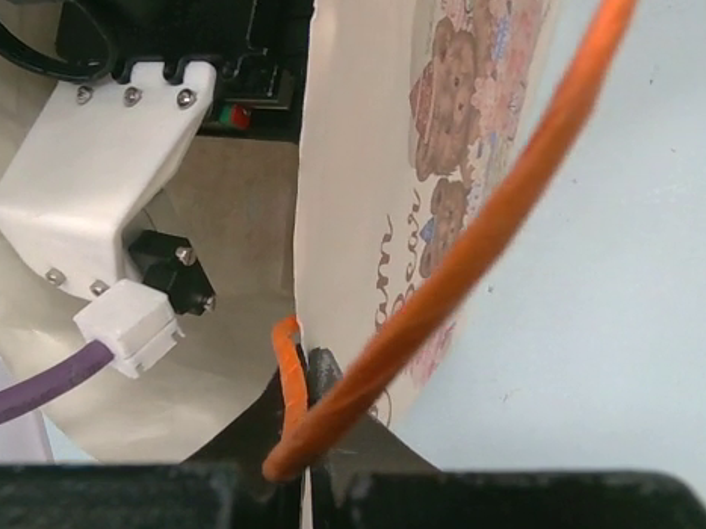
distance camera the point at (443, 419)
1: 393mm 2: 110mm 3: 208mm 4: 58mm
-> 1
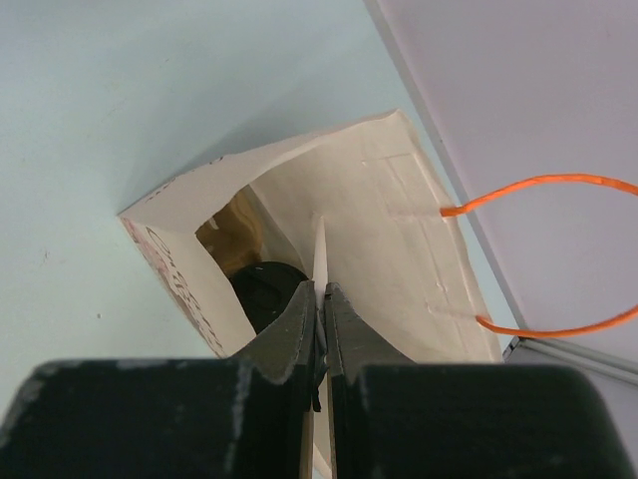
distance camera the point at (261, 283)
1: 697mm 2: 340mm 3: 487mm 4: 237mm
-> 2
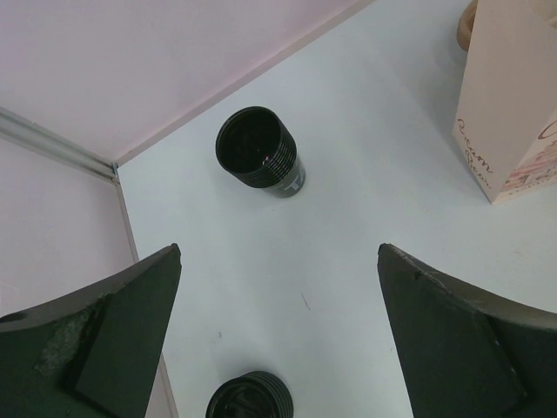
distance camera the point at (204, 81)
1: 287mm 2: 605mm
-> 2
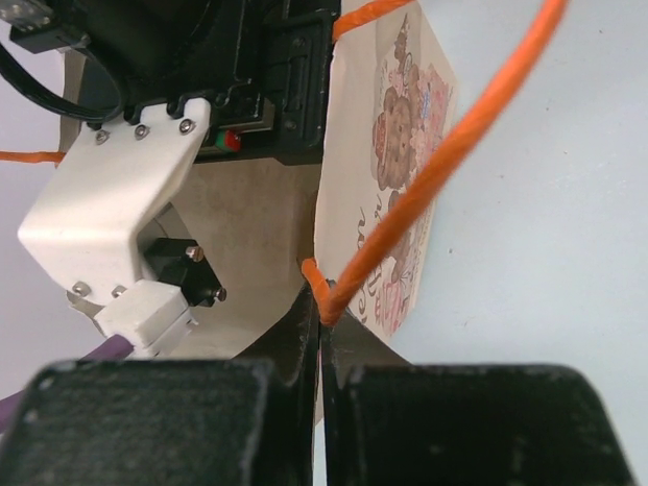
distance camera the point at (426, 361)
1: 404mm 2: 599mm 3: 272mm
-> 1
